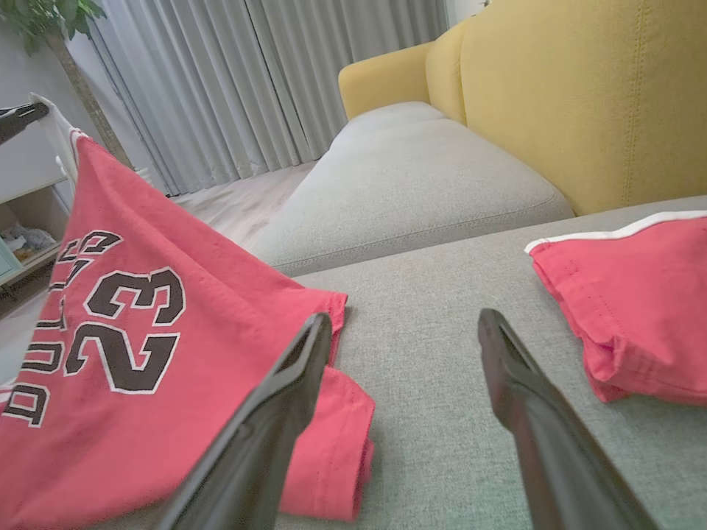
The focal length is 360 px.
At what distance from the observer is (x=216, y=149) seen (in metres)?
3.723

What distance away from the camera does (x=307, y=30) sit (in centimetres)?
323.1

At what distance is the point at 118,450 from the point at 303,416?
187mm

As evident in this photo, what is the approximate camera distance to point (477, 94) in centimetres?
115.9

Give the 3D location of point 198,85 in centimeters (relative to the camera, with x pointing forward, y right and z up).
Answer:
(349.9, -135.3, 157.7)

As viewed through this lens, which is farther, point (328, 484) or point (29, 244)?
point (29, 244)

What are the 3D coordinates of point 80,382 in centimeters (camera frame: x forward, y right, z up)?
(24.3, -17.2, -7.5)

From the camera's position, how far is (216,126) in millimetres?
3642

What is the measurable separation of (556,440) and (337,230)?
556 mm

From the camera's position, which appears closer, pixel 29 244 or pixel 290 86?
pixel 29 244

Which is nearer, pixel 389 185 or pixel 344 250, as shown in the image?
pixel 344 250

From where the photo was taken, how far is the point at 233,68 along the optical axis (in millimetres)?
3408

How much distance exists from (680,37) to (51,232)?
3084 mm

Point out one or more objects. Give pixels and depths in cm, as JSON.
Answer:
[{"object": "jersey", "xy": [214, 308], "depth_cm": 26.8}]

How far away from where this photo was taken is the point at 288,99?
3.479 m

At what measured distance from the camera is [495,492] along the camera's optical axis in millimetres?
143

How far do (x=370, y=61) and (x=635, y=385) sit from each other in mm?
2832

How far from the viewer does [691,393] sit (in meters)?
0.130
